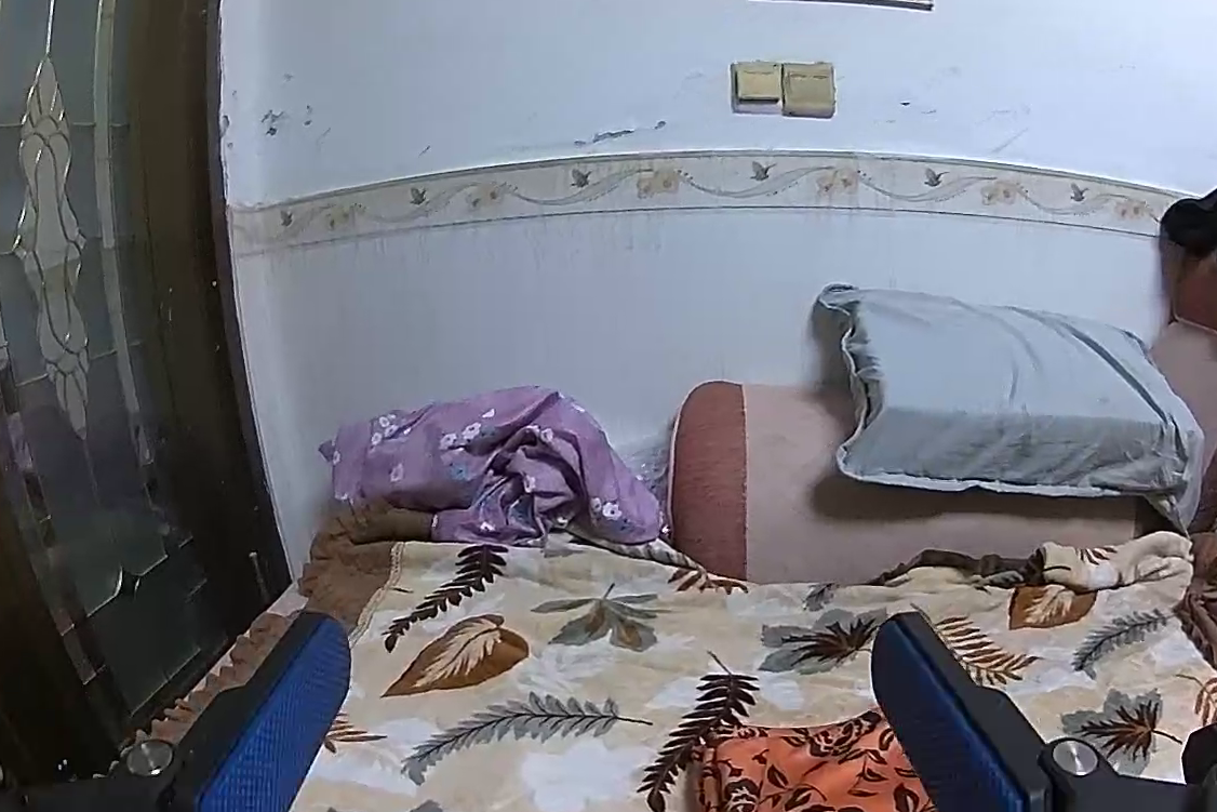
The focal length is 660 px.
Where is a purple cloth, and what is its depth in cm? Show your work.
Location: (503, 466)
Endpoints: (491, 392), (494, 542)
Apparent size = √((494 - 491)² + (542 - 392)²) = 150 px
Actual size ≈ 20.9 cm
Distance = focal length · actual size / apparent size = 660 · 20.9 / 150 = 92.0 cm
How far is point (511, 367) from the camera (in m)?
1.193
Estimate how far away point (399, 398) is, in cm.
125.0
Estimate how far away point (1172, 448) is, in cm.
68.9
